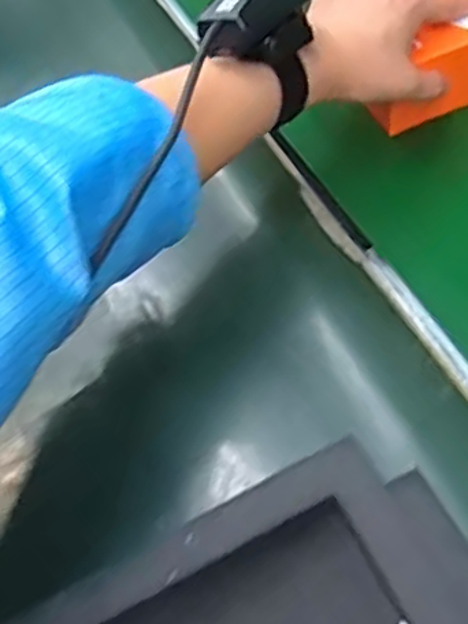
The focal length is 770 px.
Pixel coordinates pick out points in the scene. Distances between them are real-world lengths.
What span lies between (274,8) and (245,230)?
0.482 ft

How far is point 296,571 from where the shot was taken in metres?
0.324

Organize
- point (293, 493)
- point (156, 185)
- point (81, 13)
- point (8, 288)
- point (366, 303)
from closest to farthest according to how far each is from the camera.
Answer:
point (8, 288) → point (293, 493) → point (156, 185) → point (366, 303) → point (81, 13)

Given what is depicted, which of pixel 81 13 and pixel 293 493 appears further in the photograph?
pixel 81 13

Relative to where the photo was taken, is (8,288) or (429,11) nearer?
(8,288)

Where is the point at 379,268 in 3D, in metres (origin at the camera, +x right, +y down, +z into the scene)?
(0.088, -0.026, 0.461)

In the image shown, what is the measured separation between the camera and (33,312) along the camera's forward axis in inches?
11.54

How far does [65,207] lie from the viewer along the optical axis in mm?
312

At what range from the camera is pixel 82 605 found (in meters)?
0.314

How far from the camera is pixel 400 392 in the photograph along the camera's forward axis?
0.406m

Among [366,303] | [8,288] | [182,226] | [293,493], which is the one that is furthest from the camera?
[366,303]

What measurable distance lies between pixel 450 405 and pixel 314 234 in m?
0.135

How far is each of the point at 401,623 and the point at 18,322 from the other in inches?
7.36

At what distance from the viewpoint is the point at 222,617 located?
322mm

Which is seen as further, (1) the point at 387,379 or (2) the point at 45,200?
(1) the point at 387,379

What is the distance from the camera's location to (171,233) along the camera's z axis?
15.30 inches

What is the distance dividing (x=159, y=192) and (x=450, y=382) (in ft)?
0.594

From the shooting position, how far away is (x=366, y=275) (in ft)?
1.479

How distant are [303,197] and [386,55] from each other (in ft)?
0.329

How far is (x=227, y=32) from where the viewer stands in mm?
377

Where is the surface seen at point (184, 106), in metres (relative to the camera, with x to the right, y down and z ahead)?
(-0.024, -0.099, 0.362)

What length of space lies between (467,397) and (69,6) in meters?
0.494

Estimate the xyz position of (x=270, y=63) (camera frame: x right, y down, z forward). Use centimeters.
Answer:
(1.9, -13.3, 40.1)
